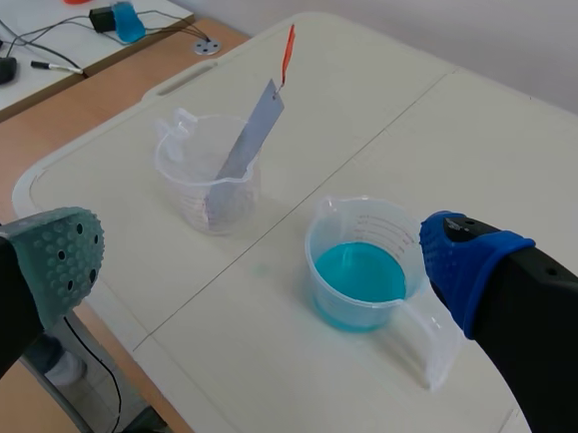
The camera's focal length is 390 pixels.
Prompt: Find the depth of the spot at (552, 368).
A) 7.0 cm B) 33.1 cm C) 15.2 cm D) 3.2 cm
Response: A

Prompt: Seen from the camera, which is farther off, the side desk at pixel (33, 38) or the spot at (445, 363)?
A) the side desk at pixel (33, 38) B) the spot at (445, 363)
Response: A

